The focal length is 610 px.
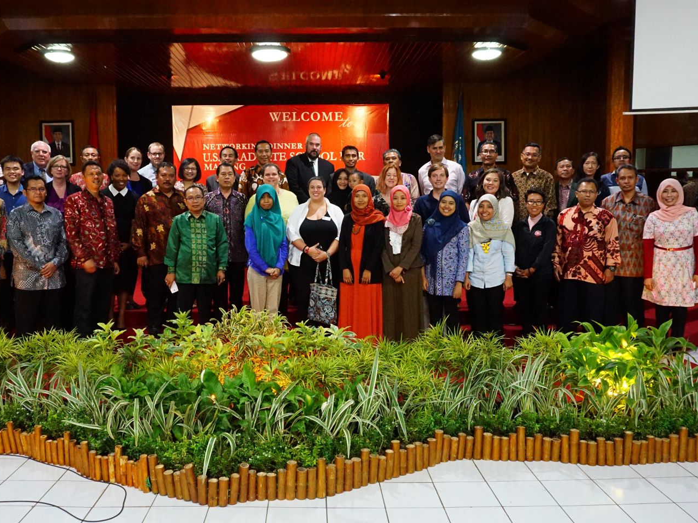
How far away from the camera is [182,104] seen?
29.3 ft

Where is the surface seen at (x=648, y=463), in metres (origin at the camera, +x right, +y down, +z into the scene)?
(1.57, 1.07, 3.28)

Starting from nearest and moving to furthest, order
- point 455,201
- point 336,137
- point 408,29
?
1. point 455,201
2. point 408,29
3. point 336,137

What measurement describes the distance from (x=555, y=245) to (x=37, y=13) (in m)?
5.10

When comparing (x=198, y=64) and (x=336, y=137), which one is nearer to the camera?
(x=198, y=64)

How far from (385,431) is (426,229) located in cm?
181

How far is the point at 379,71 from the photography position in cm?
786

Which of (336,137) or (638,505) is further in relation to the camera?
(336,137)

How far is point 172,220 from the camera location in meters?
4.60

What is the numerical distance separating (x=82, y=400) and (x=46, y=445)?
293mm

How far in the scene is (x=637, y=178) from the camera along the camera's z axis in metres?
5.15

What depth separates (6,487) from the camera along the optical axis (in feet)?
9.31

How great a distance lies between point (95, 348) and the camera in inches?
136

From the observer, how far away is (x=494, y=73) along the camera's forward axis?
8116mm

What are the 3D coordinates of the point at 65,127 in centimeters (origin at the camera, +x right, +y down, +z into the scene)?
(-398, -188, 830)

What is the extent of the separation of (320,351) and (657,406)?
187cm

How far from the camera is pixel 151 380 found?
297cm

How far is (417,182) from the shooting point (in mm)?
6119

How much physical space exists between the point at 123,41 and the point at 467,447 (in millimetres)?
5214

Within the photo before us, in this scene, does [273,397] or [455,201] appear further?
[455,201]

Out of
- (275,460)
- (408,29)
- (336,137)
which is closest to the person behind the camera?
(275,460)

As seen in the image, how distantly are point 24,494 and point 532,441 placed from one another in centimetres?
255

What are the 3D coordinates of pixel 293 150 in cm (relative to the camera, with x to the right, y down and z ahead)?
(-83, -167, 905)
